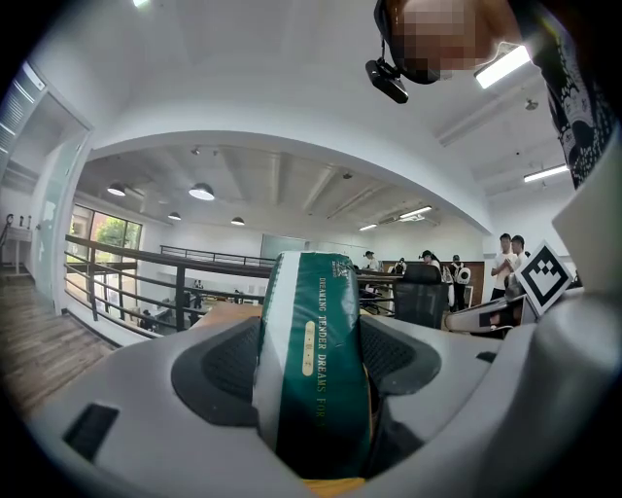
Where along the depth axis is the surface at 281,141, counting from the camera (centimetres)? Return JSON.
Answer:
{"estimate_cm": 115.8}
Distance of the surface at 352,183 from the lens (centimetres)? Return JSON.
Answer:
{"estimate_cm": 438.9}
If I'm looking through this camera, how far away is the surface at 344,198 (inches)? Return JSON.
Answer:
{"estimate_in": 217.3}
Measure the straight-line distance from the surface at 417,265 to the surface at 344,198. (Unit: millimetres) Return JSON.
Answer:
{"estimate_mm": 4815}
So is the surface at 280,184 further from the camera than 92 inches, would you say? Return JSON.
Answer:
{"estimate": true}
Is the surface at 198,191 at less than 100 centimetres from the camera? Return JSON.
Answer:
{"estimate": false}
